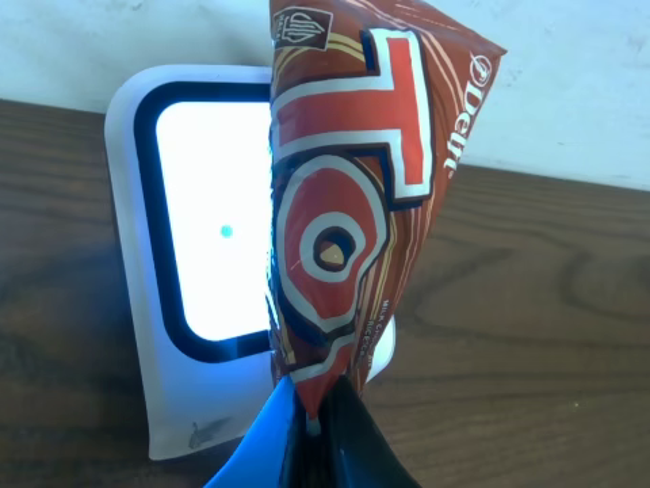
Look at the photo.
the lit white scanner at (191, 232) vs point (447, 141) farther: the lit white scanner at (191, 232)
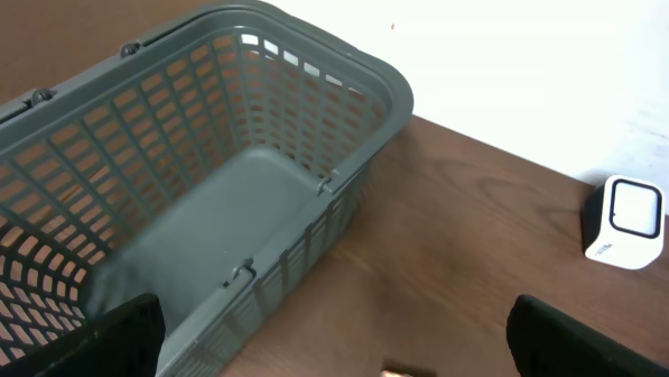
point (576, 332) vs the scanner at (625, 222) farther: the scanner at (625, 222)
